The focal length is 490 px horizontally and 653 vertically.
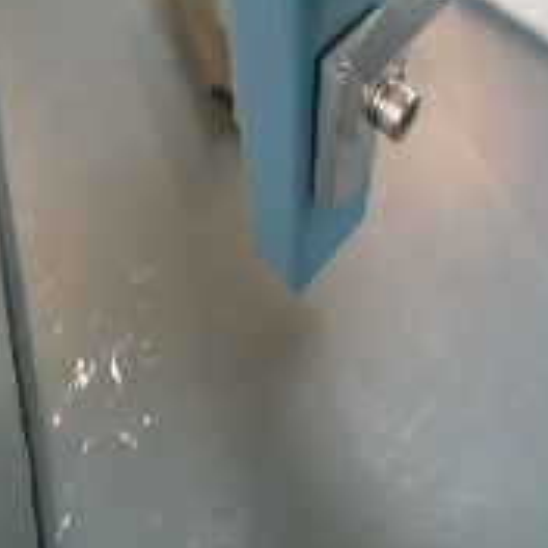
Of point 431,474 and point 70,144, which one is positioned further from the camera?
point 70,144

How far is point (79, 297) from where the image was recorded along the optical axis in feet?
0.81

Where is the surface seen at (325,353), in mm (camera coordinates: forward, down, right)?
(230, 28, 24)

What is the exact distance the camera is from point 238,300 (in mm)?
242

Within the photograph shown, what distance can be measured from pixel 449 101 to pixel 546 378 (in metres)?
0.13

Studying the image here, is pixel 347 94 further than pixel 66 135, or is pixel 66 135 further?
pixel 66 135

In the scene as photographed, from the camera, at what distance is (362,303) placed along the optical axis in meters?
0.24

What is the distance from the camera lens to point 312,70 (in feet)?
0.38

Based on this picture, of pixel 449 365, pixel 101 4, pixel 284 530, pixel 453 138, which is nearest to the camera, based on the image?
pixel 284 530

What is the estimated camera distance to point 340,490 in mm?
207

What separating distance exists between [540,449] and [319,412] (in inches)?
3.75

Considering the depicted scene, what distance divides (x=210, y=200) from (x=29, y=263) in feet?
0.32

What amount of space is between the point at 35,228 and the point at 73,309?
0.154ft

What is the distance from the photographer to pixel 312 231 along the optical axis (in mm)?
163

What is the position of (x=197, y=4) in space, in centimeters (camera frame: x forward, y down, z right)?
(29.1, -12.4, -4.7)

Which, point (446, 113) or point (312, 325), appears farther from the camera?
point (446, 113)

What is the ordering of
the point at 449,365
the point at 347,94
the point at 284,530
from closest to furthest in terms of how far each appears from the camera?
the point at 347,94
the point at 284,530
the point at 449,365

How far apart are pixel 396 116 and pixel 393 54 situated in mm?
11

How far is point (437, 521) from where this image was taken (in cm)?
20.2

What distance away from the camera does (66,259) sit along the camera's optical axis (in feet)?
0.83

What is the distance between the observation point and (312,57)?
0.374 feet

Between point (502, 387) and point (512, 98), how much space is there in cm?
14.0

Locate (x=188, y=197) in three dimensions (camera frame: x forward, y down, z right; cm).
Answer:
(26.6, -3.2, -4.7)
